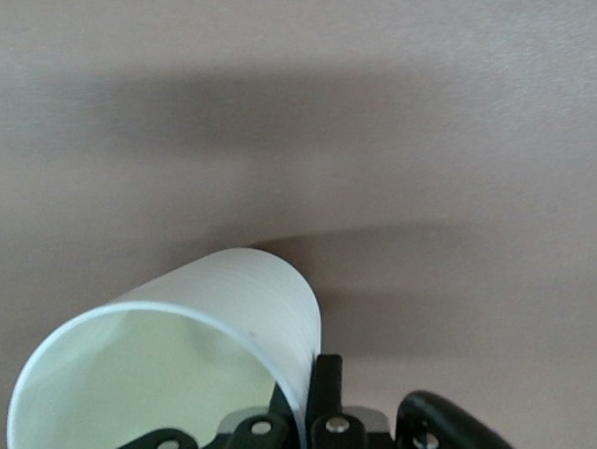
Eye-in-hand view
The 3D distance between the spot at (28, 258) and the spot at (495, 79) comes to 19.5 centimetres.
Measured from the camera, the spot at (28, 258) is 22.5 centimetres away.
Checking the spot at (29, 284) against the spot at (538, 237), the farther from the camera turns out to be the spot at (29, 284).
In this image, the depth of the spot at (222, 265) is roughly 18.3 centimetres.
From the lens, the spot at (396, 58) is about 18.2 centimetres away.
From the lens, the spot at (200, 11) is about 19.0 centimetres away.
